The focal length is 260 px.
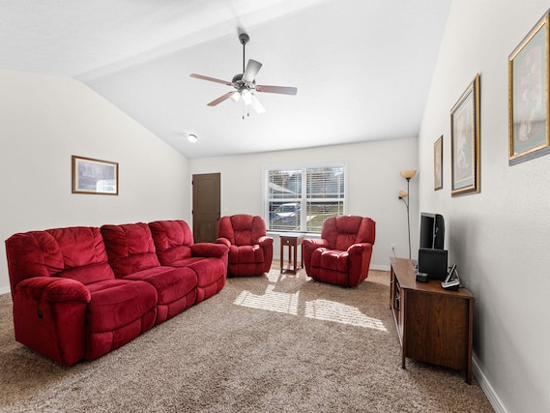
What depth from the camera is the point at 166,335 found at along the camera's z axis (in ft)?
7.53

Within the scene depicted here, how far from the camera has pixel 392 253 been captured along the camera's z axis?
4.73 metres

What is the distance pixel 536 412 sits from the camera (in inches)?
45.8

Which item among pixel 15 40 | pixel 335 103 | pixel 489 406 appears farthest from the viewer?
pixel 335 103

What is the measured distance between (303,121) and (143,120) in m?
3.09

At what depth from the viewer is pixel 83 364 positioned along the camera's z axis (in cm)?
188

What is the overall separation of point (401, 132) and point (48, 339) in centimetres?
513

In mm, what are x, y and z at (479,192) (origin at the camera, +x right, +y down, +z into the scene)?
(1376, -92, 1801)

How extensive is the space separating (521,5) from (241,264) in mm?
3774

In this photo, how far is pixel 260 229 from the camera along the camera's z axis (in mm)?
4576

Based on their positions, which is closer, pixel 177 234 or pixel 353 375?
pixel 353 375

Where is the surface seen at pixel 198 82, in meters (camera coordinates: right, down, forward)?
(-1.10, -1.77, 3.69)

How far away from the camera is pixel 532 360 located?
122 centimetres

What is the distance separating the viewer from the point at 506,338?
57.0 inches

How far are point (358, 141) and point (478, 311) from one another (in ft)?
12.0

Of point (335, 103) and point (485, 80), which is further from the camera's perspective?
point (335, 103)

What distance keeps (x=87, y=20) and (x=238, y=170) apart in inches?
149

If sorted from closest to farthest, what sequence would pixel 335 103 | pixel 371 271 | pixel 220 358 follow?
pixel 220 358
pixel 335 103
pixel 371 271

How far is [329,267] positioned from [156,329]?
7.52 feet

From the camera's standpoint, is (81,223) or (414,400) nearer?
(414,400)

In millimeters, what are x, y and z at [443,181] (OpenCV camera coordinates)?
(1745, -263, 2771)

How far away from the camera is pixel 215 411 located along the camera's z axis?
4.76ft

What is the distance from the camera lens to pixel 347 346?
2.16 m
